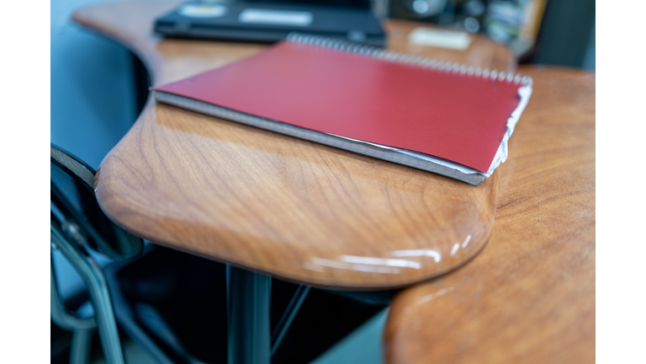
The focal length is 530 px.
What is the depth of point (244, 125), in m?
0.386
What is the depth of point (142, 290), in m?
0.492
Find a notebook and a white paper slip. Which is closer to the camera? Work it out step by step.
Notebook: pixel (367, 104), depth ≈ 40.2 cm
White paper slip: pixel (440, 38), depth ≈ 70.5 cm
Comparison: 40.2 < 70.5
Closer to the camera: notebook
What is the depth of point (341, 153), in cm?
35.6
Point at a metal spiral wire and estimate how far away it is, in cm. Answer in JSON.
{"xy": [408, 59], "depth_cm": 51.2}
